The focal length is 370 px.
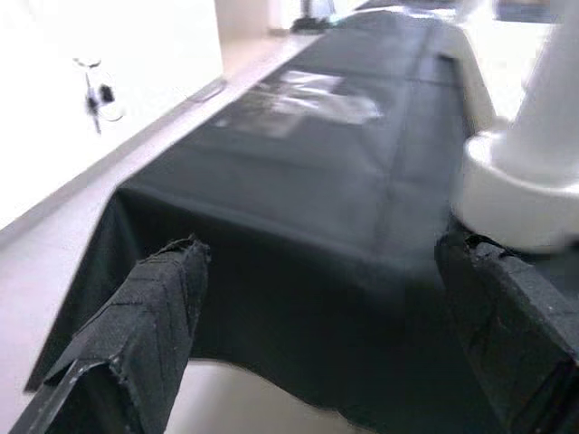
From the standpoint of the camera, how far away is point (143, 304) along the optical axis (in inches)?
2.67

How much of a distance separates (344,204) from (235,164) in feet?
0.238

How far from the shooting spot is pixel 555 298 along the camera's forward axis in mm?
66

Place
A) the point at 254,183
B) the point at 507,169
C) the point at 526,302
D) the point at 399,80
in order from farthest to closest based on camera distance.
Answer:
the point at 399,80
the point at 254,183
the point at 507,169
the point at 526,302

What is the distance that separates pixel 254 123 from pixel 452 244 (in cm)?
19.0

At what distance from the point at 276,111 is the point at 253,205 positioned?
0.366 feet

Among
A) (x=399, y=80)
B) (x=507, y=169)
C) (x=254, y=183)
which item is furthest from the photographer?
(x=399, y=80)

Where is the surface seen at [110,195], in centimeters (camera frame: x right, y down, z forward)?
(-10.5, -1.1, 21.2)

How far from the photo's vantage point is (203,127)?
25.4 cm

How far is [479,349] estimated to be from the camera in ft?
0.264

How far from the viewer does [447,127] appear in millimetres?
257

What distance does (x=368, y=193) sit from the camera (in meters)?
0.192

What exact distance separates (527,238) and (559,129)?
4.5 centimetres

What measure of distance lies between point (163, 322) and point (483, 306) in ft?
0.219

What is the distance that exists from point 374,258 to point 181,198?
105 mm

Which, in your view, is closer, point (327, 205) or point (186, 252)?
point (186, 252)

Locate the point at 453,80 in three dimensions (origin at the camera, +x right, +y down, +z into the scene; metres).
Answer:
(0.150, -0.124, 0.336)

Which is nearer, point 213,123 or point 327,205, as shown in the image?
point 327,205

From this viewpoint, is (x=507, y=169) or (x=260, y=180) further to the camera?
(x=260, y=180)

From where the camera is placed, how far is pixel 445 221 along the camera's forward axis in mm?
172

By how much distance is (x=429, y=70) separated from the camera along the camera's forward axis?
1.173ft

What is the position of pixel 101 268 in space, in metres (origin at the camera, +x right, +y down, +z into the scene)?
(-0.110, 0.032, 0.211)

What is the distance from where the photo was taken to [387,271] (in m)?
0.149
